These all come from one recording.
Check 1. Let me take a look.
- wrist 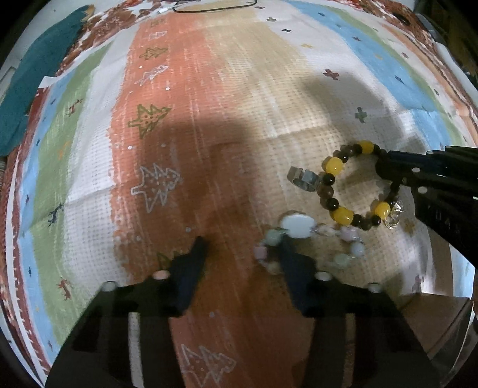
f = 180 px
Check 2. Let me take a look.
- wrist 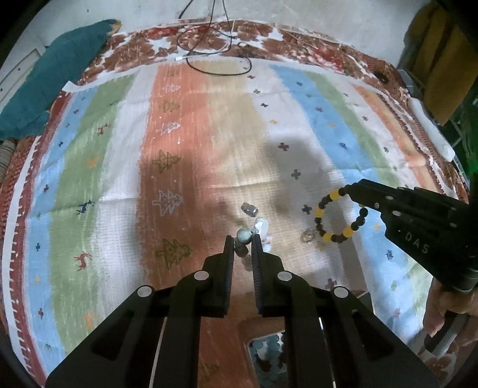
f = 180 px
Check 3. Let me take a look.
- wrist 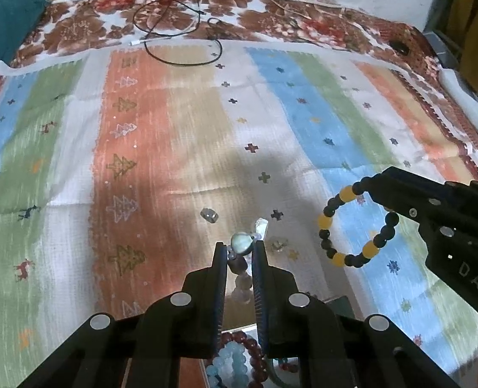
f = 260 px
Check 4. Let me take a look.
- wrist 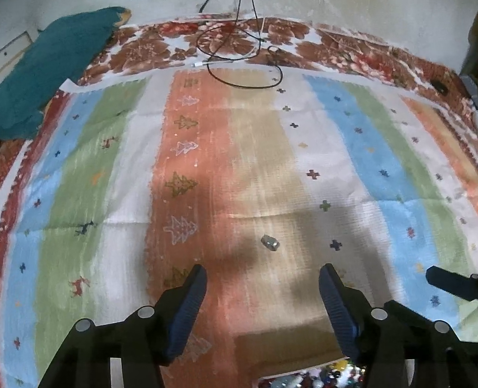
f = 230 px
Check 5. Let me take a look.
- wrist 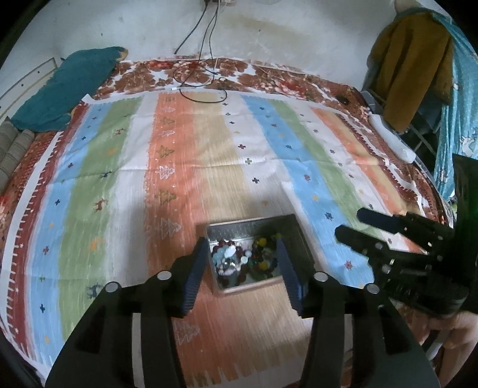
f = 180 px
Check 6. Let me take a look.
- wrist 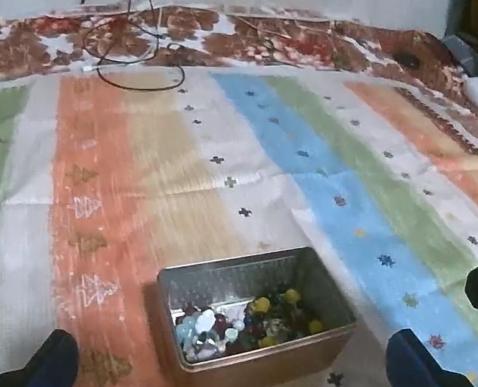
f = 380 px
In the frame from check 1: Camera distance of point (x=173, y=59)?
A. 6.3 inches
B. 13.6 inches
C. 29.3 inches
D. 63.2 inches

A. 6.3 inches

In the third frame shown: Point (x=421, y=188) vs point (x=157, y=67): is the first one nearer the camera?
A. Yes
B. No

A. Yes

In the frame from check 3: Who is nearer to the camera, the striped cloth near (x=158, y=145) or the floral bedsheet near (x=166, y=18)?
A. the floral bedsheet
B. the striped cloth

B. the striped cloth

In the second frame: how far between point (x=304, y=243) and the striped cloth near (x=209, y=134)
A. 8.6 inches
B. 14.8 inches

A. 8.6 inches

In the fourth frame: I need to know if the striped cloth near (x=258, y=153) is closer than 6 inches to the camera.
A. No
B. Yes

A. No

